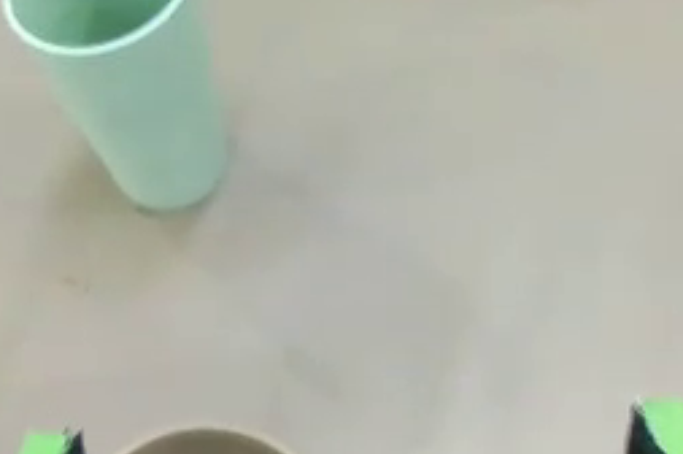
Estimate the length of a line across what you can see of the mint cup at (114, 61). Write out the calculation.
Actual size ≈ 7.5 cm
Opposite edges: (49, 74), (206, 44)
Size in pixels = √((206 − 49)² + (74 − 44)²) = 160 px
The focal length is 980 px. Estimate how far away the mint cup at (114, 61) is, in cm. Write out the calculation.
Distance = focal length × actual size ÷ size in pixels = 980 × 7.5 ÷ 160 = 45.9 cm
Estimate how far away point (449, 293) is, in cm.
49.7
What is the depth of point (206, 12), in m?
0.62
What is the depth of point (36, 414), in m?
0.49
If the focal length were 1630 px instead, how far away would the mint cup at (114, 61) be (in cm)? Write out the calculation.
Distance = focal length × actual size ÷ size in pixels = 1630 × 7.5 ÷ 160 = 76.4 cm
